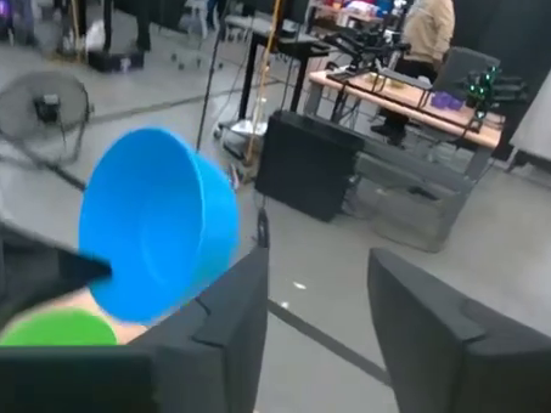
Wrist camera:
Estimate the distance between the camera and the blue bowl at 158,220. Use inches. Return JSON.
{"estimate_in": 11.1}
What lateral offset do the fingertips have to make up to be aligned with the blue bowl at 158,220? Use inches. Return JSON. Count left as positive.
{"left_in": 3.9}
